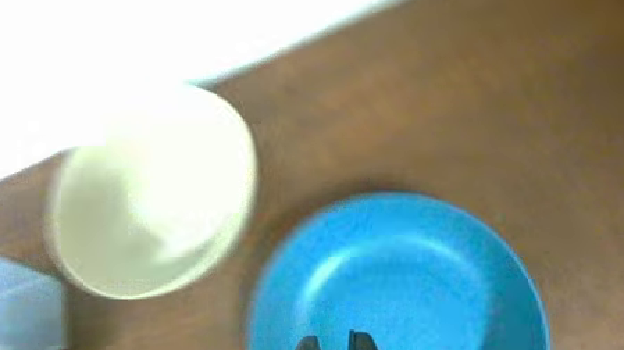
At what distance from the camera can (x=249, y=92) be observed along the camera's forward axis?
478 millimetres

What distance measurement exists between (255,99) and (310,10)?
0.341 ft

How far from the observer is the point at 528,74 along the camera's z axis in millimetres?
398

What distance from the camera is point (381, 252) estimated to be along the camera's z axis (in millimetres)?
362

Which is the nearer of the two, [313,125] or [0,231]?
[313,125]

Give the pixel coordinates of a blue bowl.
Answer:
[412, 295]

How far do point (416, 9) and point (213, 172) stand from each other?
0.863 feet

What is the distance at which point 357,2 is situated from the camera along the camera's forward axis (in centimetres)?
46.1

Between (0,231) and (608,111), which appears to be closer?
(608,111)

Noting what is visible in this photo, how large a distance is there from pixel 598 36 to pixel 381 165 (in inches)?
8.77

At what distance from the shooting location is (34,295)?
40.0cm

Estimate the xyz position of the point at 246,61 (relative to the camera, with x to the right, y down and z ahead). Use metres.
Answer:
(-0.069, -0.121, 0.490)

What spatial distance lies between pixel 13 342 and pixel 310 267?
0.25 m

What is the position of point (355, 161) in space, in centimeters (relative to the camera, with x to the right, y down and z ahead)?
(3.9, -1.2, 41.1)

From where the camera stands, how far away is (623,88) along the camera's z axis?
36.9cm

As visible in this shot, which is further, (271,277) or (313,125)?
(313,125)

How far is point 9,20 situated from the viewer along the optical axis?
1.228 ft

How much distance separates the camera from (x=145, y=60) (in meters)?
0.45
